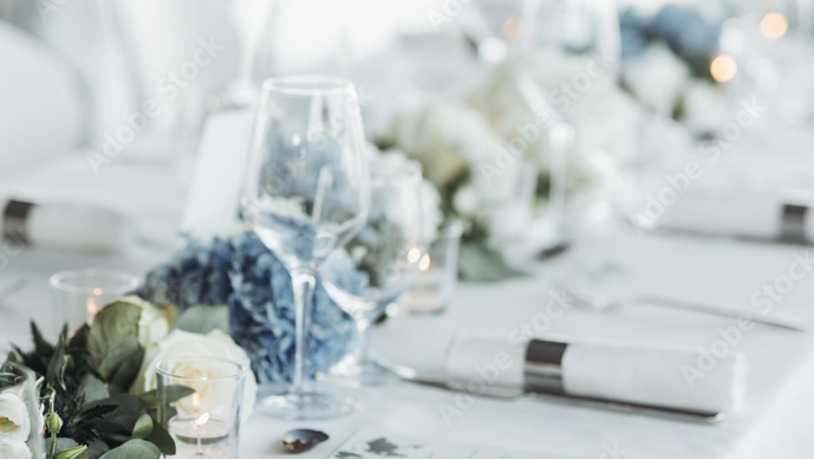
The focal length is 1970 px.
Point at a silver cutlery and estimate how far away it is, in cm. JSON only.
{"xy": [566, 399], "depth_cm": 132.5}
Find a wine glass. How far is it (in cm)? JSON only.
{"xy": [305, 206], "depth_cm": 125.0}
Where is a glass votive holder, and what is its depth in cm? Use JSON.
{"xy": [200, 415], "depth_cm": 116.9}
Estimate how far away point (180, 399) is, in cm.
114.8
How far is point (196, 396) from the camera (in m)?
1.160
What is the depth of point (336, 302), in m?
1.342
